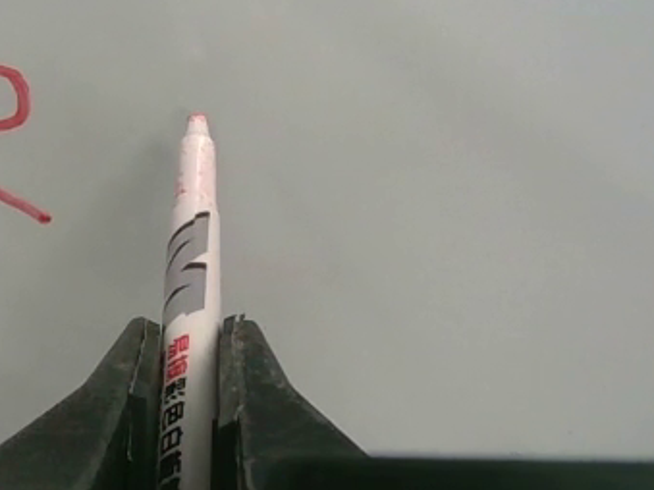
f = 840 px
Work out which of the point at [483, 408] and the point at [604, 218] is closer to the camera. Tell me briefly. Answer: The point at [604, 218], I think.
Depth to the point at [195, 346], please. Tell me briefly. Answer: Depth: 5.3 inches.
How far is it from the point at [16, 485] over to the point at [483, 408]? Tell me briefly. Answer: Just about 8.5 inches.
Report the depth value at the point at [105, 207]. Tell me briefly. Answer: It's about 8.2 inches away.
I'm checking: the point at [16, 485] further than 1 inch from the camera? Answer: yep
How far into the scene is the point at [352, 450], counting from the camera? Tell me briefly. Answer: About 3.3 inches.
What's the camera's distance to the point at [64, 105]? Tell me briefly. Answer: Its depth is about 7.5 inches.
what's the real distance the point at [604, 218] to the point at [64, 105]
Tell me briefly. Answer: That's roughly 5.7 inches.
